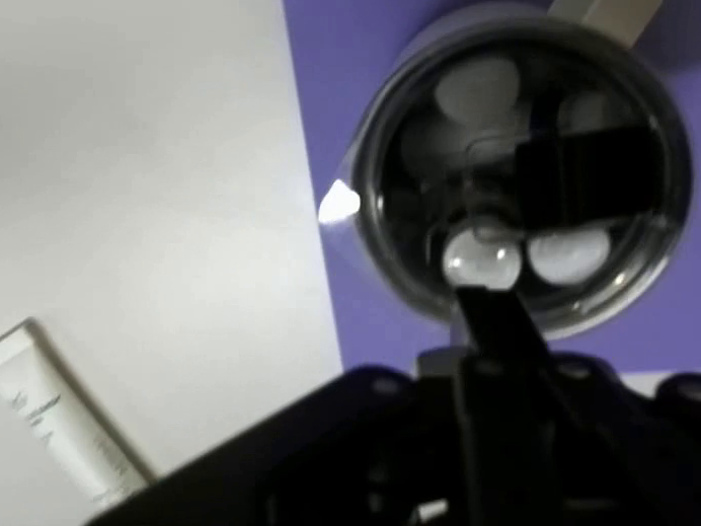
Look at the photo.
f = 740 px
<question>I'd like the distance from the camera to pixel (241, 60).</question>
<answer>277 millimetres.</answer>
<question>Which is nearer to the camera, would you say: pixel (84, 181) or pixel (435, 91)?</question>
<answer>Pixel (435, 91).</answer>
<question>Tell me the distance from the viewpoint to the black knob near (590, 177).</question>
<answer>184 millimetres.</answer>
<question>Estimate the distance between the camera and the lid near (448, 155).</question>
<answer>195 millimetres.</answer>
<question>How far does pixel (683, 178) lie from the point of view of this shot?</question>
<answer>177 millimetres.</answer>
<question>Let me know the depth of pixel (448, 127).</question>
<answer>193 millimetres.</answer>
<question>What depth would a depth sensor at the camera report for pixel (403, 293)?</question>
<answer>199 millimetres.</answer>
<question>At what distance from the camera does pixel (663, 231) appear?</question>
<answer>183 millimetres.</answer>
